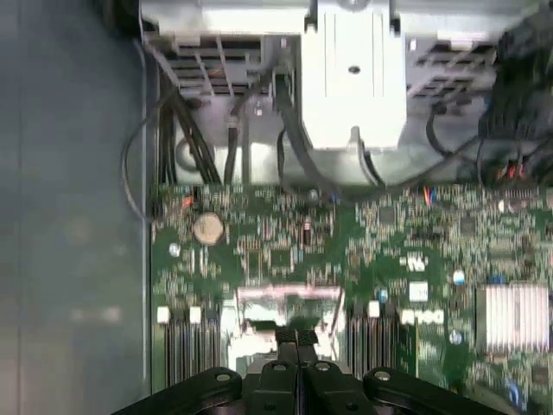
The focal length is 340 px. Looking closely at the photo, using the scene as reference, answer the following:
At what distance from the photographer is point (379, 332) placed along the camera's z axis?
235 mm

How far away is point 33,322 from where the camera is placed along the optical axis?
116 millimetres

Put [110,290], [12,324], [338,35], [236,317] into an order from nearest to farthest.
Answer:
[12,324], [338,35], [110,290], [236,317]

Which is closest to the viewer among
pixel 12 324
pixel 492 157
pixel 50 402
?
pixel 12 324

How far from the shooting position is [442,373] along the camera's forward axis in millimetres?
240

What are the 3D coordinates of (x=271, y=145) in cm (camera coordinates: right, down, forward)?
(-0.2, -4.9, 25.1)

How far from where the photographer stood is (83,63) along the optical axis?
0.503ft

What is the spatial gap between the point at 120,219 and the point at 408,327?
18.7 centimetres

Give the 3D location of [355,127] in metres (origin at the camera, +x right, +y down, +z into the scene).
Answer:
(0.037, -0.039, 0.156)

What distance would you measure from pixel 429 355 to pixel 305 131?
0.187 m

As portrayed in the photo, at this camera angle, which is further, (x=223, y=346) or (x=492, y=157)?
(x=492, y=157)

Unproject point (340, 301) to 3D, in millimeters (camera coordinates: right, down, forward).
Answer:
(45, 61, 237)

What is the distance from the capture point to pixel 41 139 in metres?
0.123

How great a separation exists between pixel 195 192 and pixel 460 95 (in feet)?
0.626

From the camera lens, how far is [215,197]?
0.236 metres

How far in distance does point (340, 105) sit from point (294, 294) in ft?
0.434

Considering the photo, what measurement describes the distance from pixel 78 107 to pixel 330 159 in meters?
0.164

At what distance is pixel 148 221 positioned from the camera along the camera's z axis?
232 millimetres

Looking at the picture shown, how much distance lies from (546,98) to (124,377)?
257 mm

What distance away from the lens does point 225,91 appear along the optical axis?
0.232 m

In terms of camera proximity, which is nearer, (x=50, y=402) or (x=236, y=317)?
(x=50, y=402)

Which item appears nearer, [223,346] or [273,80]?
[273,80]

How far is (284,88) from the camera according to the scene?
173mm
